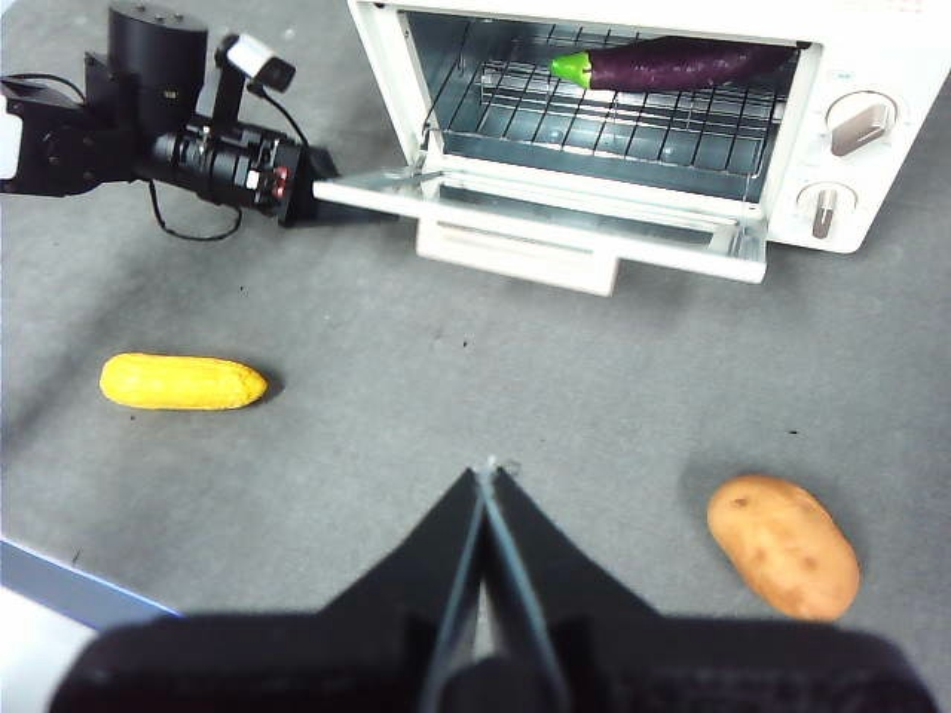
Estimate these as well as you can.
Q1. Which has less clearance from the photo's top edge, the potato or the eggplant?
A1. The eggplant.

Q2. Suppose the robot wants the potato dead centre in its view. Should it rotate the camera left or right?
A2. Right.

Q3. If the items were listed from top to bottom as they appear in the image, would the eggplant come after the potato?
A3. No.

